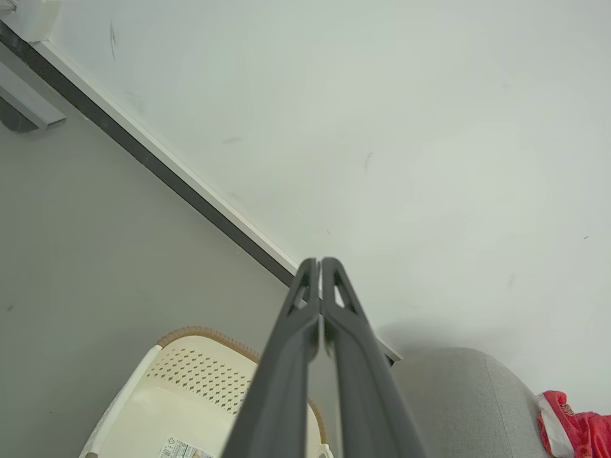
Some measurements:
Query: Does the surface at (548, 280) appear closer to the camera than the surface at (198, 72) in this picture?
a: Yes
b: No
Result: b
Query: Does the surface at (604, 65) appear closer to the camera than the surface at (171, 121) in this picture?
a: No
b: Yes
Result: b
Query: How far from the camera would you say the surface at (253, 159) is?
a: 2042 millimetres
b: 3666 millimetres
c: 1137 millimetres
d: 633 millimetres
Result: d
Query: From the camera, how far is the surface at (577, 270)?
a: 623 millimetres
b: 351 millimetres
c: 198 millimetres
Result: a
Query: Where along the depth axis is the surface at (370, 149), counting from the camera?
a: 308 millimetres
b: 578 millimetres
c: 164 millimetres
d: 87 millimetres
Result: b
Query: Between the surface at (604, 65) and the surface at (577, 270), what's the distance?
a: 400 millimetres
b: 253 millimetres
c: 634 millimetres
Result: a
